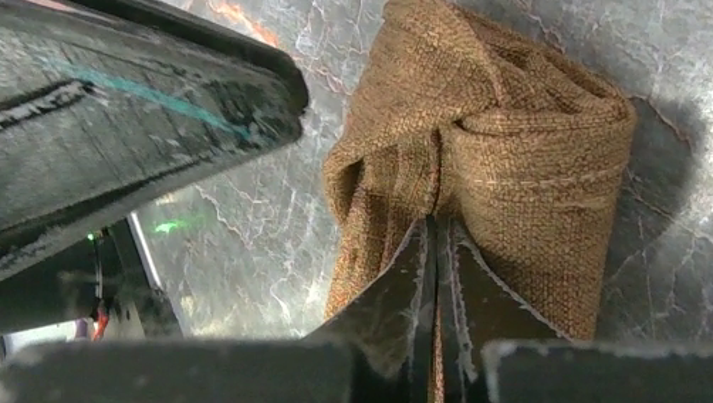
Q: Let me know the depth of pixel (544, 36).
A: around 5.3 inches
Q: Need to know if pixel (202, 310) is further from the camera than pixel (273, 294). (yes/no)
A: yes
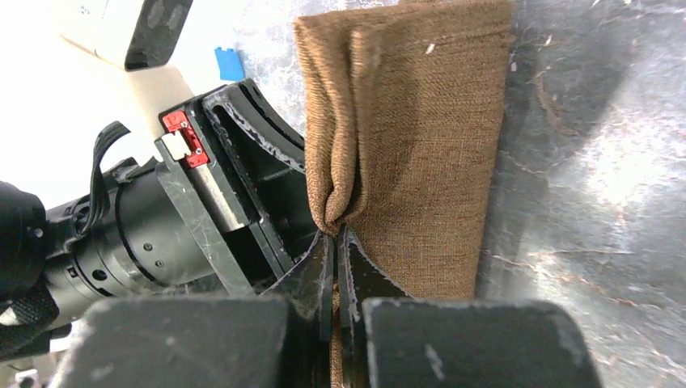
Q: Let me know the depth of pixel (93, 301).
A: around 6.1 inches
